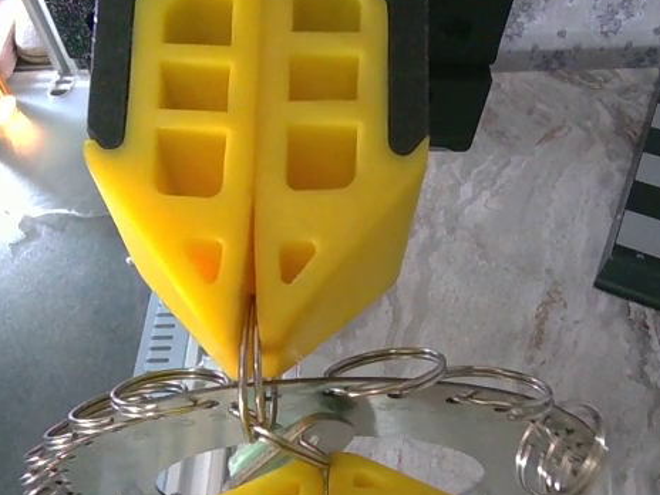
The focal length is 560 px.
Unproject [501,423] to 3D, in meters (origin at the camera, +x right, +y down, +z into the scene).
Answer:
(0.032, 0.033, 0.102)

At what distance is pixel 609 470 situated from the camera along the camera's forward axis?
375 mm

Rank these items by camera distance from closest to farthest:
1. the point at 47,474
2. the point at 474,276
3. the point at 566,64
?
the point at 47,474, the point at 474,276, the point at 566,64

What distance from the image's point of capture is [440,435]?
0.103 meters

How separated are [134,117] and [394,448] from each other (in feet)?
1.165

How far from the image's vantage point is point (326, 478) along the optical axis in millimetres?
81

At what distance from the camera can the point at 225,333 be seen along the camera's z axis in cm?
7.7

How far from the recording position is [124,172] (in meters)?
0.080

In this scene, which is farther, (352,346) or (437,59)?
(352,346)

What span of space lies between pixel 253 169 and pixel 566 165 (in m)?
0.548

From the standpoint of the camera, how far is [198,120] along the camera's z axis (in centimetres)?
8.2

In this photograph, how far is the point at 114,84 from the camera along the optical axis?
0.083m

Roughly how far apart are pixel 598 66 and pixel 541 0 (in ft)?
0.437

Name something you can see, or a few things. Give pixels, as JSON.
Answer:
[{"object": "tiny pale whitish-green key", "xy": [261, 460]}, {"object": "thin silvery fringed metal keyring", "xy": [431, 431]}]

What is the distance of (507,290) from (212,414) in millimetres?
413

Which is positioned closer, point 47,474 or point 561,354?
point 47,474

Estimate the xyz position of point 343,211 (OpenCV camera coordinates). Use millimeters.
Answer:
(2, -5, 79)

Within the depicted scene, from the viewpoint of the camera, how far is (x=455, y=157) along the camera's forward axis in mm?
578
